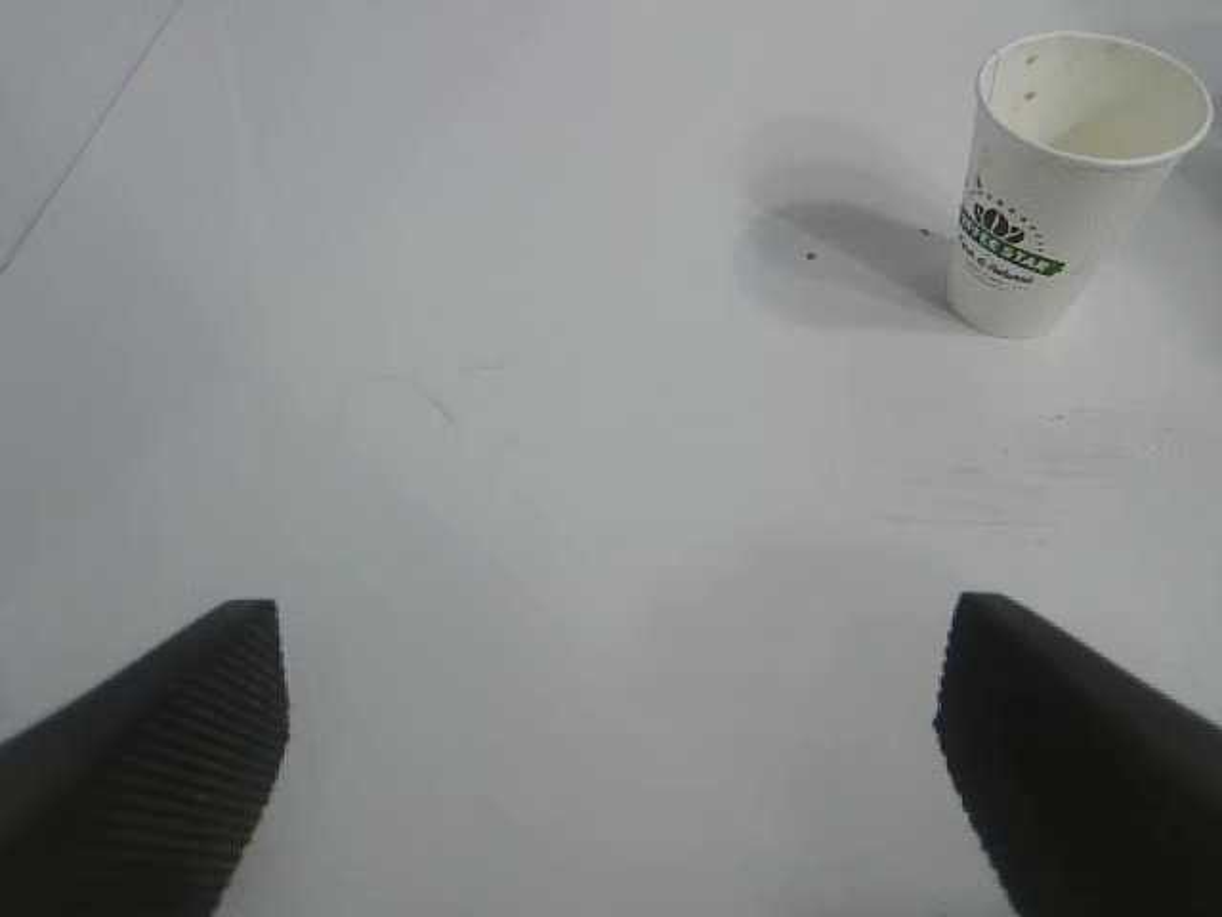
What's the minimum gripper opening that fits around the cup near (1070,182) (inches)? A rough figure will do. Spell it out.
three inches
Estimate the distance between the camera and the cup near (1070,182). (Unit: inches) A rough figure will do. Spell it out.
fifteen inches
